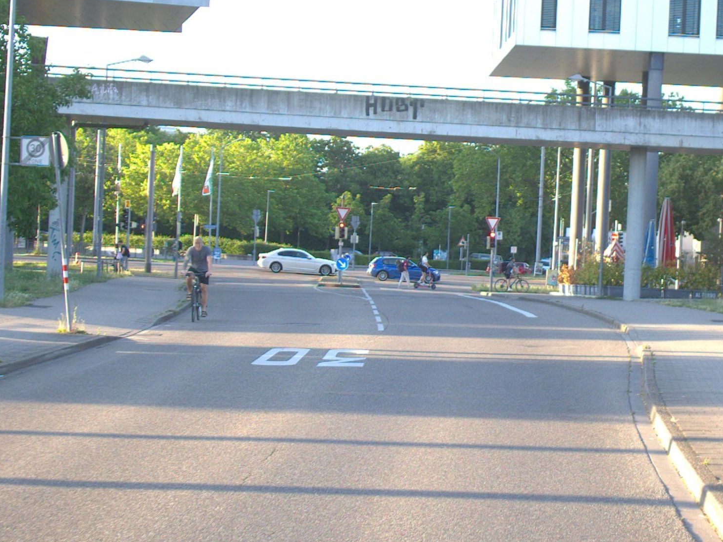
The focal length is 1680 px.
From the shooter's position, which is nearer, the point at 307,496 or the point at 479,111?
the point at 307,496

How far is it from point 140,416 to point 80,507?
18.0 feet

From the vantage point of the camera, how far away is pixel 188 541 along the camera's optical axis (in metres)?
9.17

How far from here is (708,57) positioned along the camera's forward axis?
71363 millimetres

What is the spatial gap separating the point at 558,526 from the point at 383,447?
3885 mm

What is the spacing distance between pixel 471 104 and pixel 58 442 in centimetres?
4652

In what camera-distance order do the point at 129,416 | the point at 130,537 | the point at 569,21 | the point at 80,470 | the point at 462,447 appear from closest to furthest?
the point at 130,537 < the point at 80,470 < the point at 462,447 < the point at 129,416 < the point at 569,21

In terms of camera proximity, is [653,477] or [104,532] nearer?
[104,532]

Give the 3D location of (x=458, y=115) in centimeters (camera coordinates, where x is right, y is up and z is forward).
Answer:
(342, 543, 5922)

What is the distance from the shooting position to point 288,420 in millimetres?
15676

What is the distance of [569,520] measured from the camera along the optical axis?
10.00m

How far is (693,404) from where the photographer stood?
667 inches

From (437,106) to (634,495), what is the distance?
4868cm

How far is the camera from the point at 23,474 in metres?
11.7

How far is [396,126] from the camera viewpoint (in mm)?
59282

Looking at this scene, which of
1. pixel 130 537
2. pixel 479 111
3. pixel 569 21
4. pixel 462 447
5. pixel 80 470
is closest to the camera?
pixel 130 537

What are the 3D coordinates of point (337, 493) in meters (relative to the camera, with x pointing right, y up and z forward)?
(-0.15, -1.44, 11.04)

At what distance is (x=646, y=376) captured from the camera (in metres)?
22.3

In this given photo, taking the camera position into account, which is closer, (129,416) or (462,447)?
(462,447)

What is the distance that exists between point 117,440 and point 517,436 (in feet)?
11.4

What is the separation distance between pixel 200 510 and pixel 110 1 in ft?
214

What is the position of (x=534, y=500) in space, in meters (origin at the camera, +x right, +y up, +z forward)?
(1.12, -1.47, 10.85)

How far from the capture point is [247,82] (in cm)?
5940
